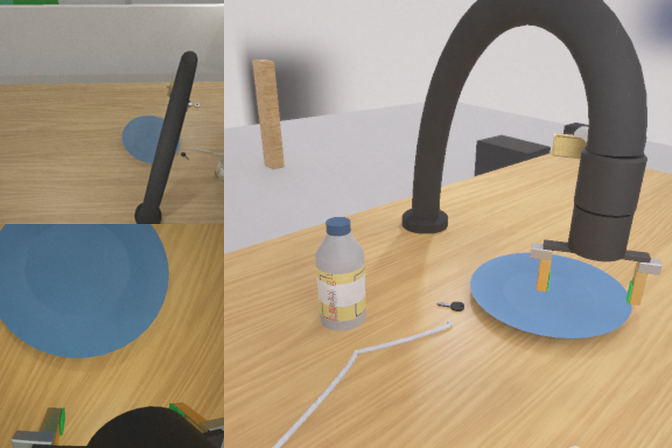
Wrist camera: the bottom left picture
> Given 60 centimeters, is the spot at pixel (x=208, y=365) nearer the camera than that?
Yes.
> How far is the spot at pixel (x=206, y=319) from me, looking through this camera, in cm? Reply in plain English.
In this image, the depth of the spot at pixel (x=206, y=319) is roughly 26.2 centimeters.
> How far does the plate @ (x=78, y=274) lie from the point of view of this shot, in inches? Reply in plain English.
Relative to the camera, the plate @ (x=78, y=274) sits at a depth of 8.9 inches.
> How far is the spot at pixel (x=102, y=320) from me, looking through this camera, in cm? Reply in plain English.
The distance from the camera to the spot at pixel (x=102, y=320) is 22.9 centimeters.
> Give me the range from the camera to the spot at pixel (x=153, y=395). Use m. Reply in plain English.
From the lens, the spot at pixel (x=153, y=395) is about 0.251 meters away.
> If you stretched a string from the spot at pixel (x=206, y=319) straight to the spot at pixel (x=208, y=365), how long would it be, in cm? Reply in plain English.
distance from the spot at pixel (x=206, y=319) to the spot at pixel (x=208, y=365) is roughly 6.7 centimeters
